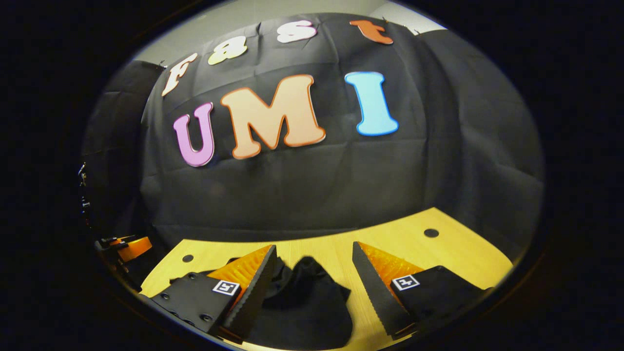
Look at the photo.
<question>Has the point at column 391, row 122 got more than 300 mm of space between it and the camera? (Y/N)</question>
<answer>Y</answer>
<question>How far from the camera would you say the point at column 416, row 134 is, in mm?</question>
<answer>475 mm.</answer>
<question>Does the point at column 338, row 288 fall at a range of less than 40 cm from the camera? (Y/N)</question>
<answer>Y</answer>
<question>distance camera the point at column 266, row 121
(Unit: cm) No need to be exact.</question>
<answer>I'd estimate 52 cm.</answer>
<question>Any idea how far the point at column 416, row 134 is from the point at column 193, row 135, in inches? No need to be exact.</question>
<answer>About 36 in, straight-line.</answer>
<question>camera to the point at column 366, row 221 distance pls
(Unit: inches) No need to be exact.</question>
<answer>Depth: 23 in.</answer>
